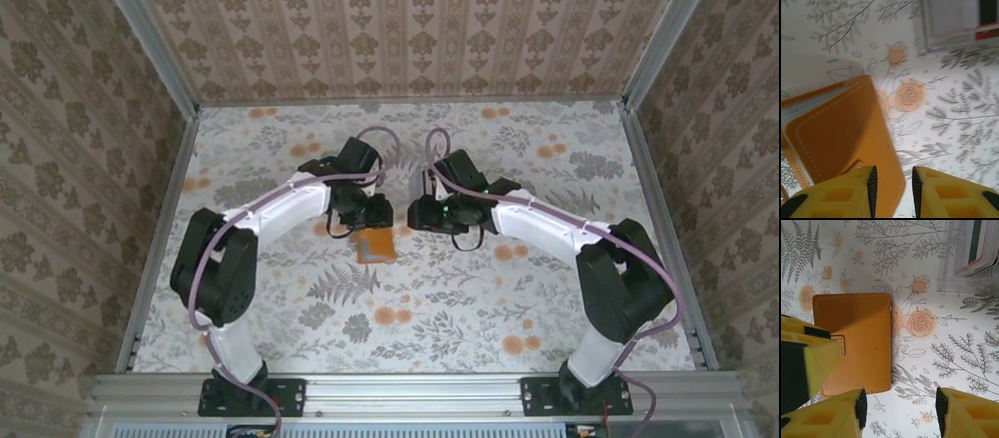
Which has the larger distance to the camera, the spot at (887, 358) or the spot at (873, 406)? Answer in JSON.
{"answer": "spot at (873, 406)"}
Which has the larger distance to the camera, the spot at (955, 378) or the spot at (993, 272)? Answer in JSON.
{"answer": "spot at (955, 378)"}
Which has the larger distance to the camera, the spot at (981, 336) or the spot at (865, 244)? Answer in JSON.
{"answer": "spot at (865, 244)"}
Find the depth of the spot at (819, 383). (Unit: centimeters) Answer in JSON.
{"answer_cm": 11.3}
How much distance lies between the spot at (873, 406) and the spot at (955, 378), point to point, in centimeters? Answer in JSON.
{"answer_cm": 11.1}
